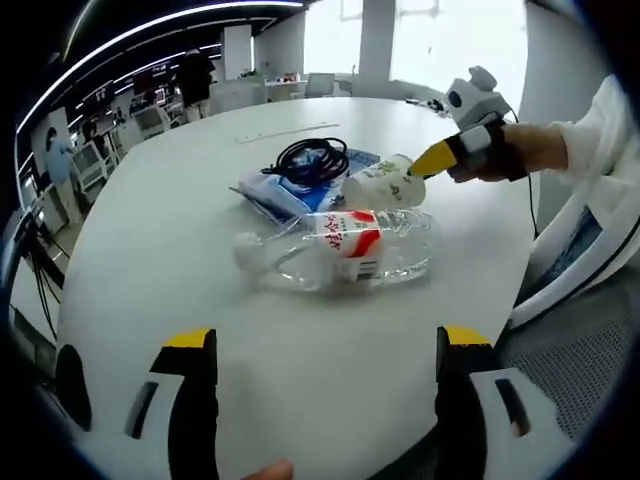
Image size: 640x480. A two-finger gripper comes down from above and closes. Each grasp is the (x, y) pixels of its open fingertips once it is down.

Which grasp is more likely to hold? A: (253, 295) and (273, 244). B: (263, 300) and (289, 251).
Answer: A

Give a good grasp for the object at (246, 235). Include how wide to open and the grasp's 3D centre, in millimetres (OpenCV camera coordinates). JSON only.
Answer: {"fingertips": [[229, 274], [279, 256]], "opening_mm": 49, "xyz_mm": [-64, 25, 179]}

